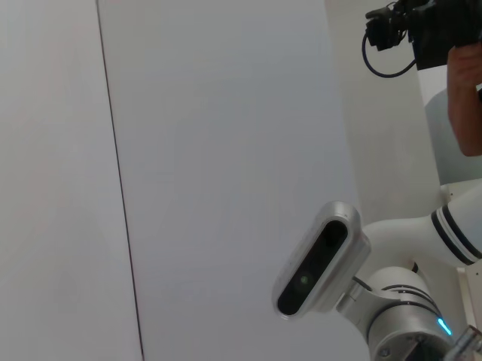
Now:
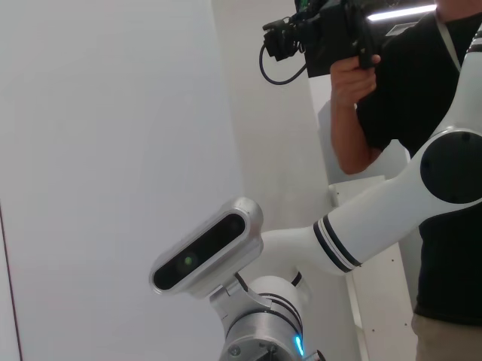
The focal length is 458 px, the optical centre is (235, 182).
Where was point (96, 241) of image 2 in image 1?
[211, 244]
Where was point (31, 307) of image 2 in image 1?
[152, 306]
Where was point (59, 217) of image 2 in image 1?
[176, 221]
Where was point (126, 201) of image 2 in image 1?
[238, 206]
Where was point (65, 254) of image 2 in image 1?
[182, 257]
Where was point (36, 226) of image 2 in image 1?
[156, 229]
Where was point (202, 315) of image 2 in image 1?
[318, 323]
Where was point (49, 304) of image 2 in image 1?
[169, 305]
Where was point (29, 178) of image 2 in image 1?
[149, 184]
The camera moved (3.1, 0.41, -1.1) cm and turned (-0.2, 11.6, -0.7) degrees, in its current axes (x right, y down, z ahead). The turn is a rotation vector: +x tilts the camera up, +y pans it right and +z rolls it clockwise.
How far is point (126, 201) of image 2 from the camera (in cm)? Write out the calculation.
In image 1: (238, 206)
Lens distortion: small
Without the rotation = (238, 206) rotated by (0.2, -11.6, 0.7) degrees = (144, 204)
Shift in x = 144 - 126 = 18 px
Pixels from centre = 144 - 235 = -91 px
Depth = (focal length * move right - pixels from centre * move ahead) / shift = (458 * 3.1 - (-91) * (-1.1)) / 18 = (1419.8 - 100.1) / 18 = 1319.7 / 18 = 73.3 cm
